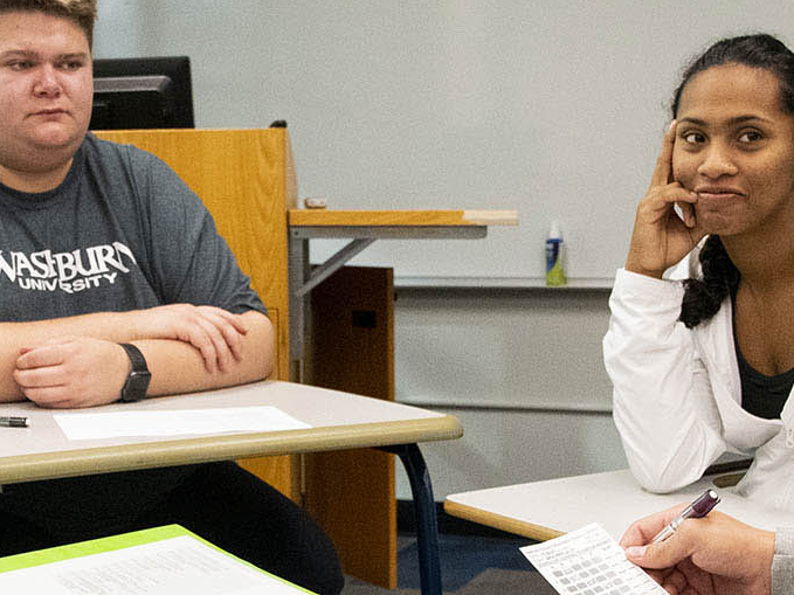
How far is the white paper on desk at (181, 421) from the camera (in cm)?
183.8
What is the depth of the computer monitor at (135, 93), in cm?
343.9
